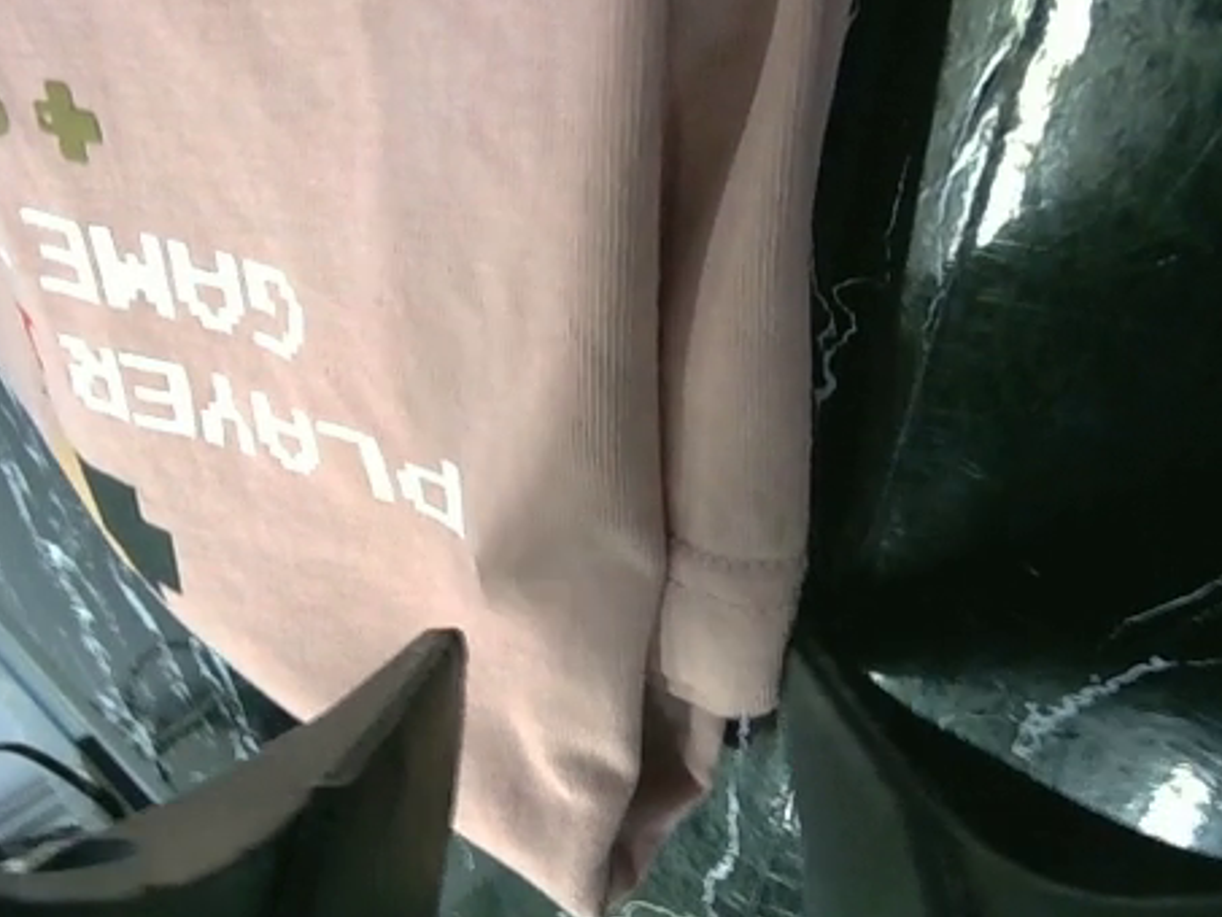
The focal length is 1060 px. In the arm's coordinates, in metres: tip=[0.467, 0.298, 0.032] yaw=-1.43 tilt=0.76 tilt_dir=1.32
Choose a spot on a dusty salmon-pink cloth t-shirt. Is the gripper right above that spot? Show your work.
Dusty salmon-pink cloth t-shirt: pixel (365, 190)
Where the gripper would land: (618, 650)
Offset right in the image: about -0.031 m
Offset up in the image: about 0.061 m
Image right, in the arm's axes = (cos(yaw), sin(yaw)) = (cos(-1.43), sin(-1.43)) = (0.140, -0.990)
Image up, in the arm's axes = (-sin(yaw), cos(yaw)) = (0.990, 0.140)
Move = offset right * image right + offset up * image up = -0.031 * (0.140, -0.990) + 0.061 * (0.990, 0.140) = (0.056, 0.039) m
Target = tip + move = (0.467, 0.298) + (0.056, 0.039) = (0.523, 0.337) m
Length of the move = sqrt(0.056^2 + 0.039^2) = 0.068 m
Lined up (within 0.02 m)? 0.068 >= 0.02, so no
